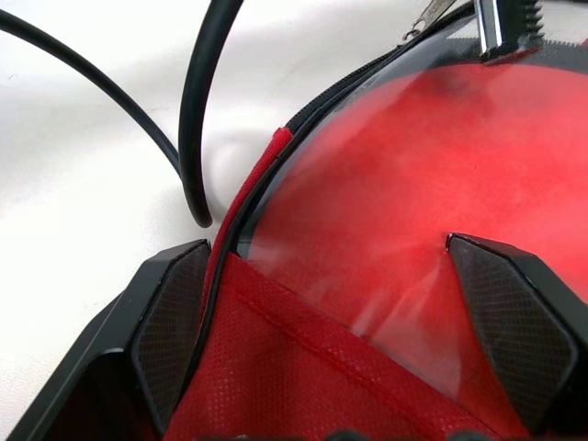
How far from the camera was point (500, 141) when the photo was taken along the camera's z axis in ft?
0.387

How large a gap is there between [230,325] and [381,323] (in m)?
0.039

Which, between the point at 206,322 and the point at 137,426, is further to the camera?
the point at 206,322

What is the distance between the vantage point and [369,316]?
0.315 feet

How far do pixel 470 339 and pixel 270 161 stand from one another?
2.86 inches

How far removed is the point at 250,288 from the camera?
0.095 metres

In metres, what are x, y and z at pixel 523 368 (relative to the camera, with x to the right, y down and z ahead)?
(0.045, 0.028, 0.069)

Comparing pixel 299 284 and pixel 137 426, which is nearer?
pixel 137 426

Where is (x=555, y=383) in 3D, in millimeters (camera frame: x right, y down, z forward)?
(46, 28, 61)

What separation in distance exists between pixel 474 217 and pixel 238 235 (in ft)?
0.232

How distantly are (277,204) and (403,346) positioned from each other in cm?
5.2

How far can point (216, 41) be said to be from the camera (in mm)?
82

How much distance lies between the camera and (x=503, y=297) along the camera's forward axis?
7.6cm

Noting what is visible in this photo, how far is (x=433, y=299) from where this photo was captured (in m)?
0.097

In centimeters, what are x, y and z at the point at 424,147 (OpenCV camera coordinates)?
(4.4, -2.4, 11.9)

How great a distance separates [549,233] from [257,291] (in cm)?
8.5

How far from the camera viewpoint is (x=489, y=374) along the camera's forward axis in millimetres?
83

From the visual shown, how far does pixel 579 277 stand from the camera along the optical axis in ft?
0.316

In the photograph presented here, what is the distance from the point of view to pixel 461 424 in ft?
0.249
